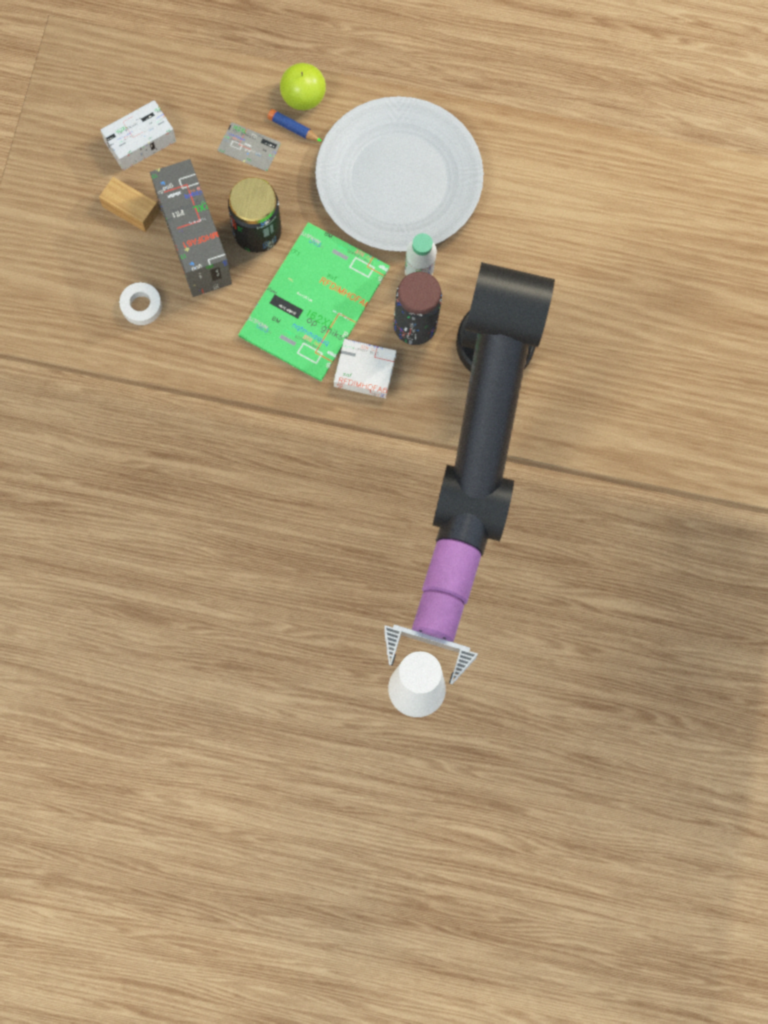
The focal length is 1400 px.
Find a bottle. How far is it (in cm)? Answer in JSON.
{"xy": [420, 255], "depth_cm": 206.7}
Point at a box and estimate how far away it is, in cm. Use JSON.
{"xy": [191, 227], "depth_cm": 206.0}
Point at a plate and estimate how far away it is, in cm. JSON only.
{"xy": [399, 172], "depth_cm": 219.0}
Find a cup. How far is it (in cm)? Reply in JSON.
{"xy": [417, 685], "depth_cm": 185.7}
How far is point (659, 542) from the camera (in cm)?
278.8
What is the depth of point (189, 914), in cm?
260.8
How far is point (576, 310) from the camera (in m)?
2.151
